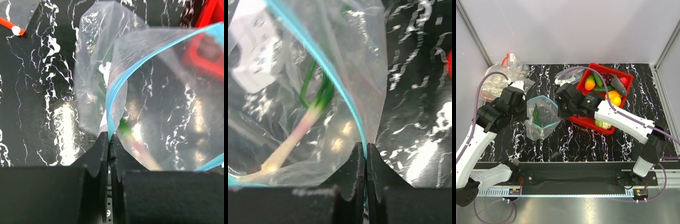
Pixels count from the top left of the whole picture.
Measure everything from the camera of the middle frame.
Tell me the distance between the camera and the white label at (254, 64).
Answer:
Looks like 410 millimeters.
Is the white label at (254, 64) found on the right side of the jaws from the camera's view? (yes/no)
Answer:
no
